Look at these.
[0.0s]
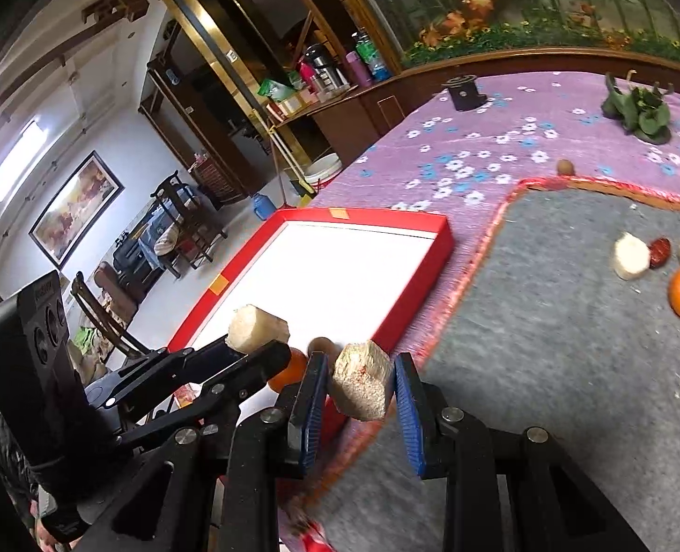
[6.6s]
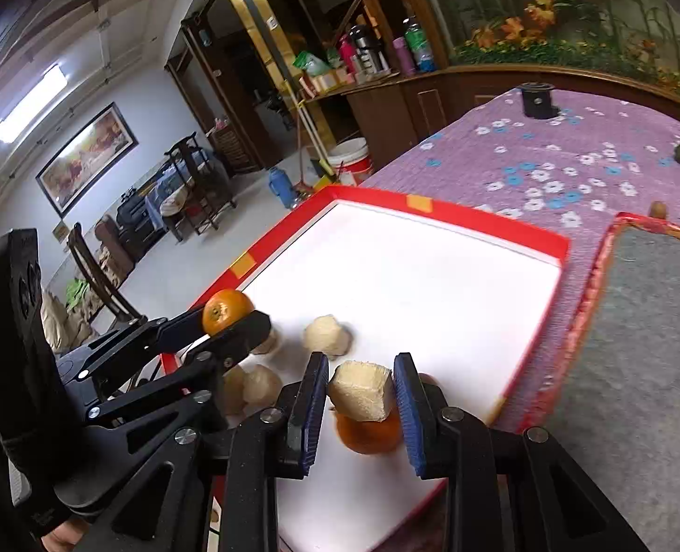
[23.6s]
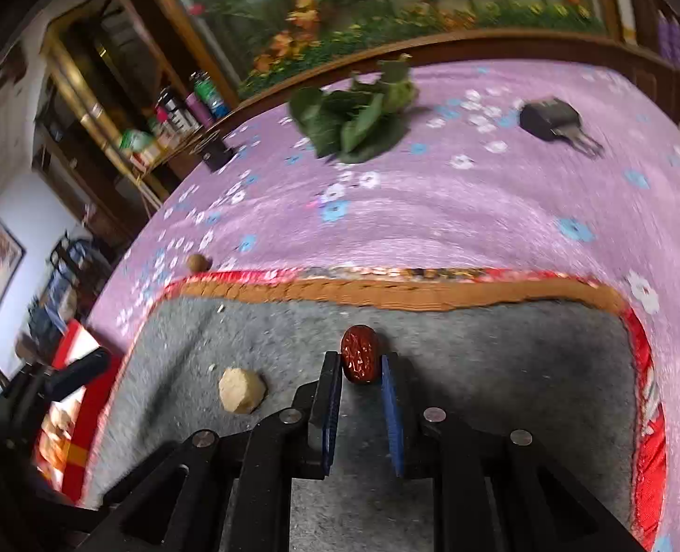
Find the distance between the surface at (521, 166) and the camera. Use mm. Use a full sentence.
The depth of the surface at (521, 166) is 176 millimetres.

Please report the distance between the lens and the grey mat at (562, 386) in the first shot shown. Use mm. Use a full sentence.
Seen from the camera, the grey mat at (562, 386) in the first shot shown lies at a depth of 117 millimetres.

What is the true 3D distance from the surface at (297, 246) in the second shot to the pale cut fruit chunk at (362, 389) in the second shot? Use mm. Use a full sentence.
Measured in 3D, the distance from the surface at (297, 246) in the second shot to the pale cut fruit chunk at (362, 389) in the second shot is 223 millimetres.

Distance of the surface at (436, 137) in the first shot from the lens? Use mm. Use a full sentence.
The z-distance from the camera to the surface at (436, 137) in the first shot is 412 millimetres.

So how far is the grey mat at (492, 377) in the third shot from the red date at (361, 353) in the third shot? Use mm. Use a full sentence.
The actual distance between the grey mat at (492, 377) in the third shot and the red date at (361, 353) in the third shot is close to 56 millimetres.

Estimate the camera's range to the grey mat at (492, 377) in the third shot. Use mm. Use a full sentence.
The scene depth at the grey mat at (492, 377) in the third shot is 100 millimetres.

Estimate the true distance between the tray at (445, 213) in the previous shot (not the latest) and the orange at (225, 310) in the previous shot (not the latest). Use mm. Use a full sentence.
The tray at (445, 213) in the previous shot (not the latest) and the orange at (225, 310) in the previous shot (not the latest) are 184 millimetres apart.

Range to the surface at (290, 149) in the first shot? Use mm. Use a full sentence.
The distance from the camera to the surface at (290, 149) in the first shot is 2127 millimetres.

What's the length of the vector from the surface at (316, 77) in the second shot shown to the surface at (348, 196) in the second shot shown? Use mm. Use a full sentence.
The direct distance between the surface at (316, 77) in the second shot shown and the surface at (348, 196) in the second shot shown works out to 1810 millimetres.

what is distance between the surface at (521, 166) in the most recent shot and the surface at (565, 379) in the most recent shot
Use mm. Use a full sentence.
As the crow flies, the surface at (521, 166) in the most recent shot to the surface at (565, 379) in the most recent shot is 163 millimetres.

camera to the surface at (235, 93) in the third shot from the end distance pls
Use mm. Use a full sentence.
In camera coordinates, the surface at (235, 93) in the third shot from the end has a depth of 1940 millimetres.

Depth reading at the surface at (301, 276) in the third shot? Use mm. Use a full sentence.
Looking through the camera, the surface at (301, 276) in the third shot is about 181 millimetres away.

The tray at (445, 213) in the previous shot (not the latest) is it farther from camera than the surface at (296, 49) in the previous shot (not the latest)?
no

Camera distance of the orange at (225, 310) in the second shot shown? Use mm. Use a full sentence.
The orange at (225, 310) in the second shot shown is at a depth of 149 millimetres.

